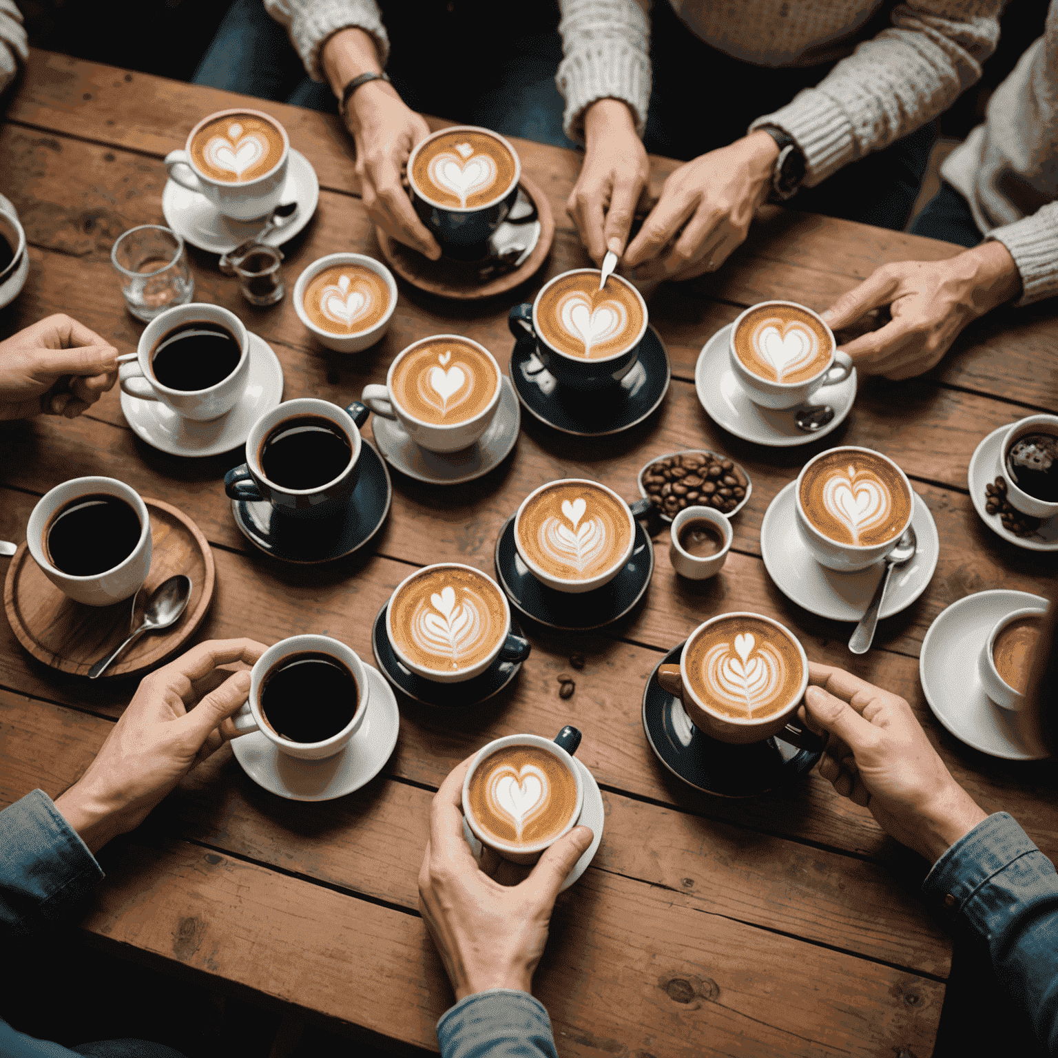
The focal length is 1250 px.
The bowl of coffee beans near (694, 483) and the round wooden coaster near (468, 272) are 12.2 inches apart.
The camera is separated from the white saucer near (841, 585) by 42.0 inches.
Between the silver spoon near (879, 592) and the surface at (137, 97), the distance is 34.7 inches.
